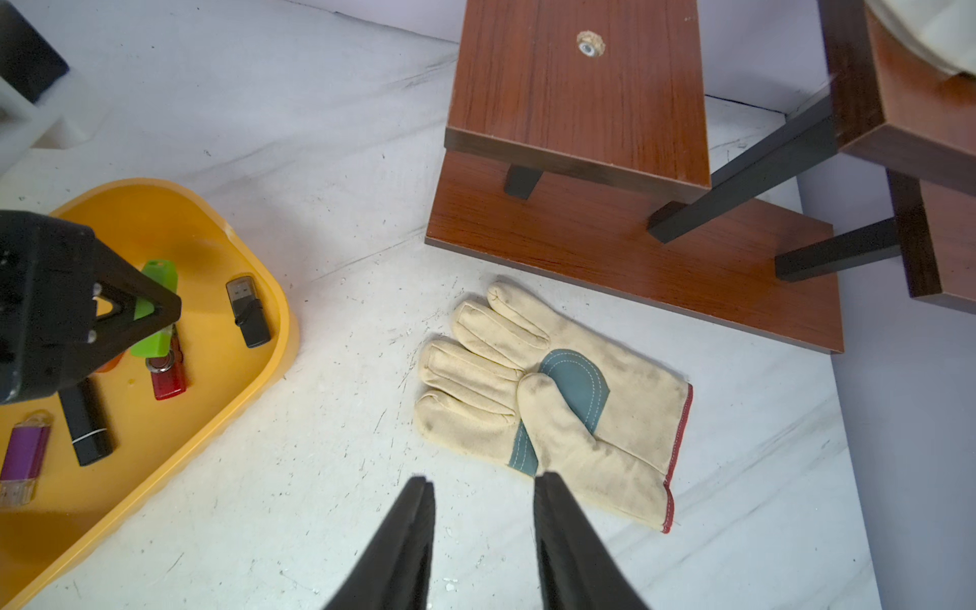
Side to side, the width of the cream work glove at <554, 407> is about 13 cm.
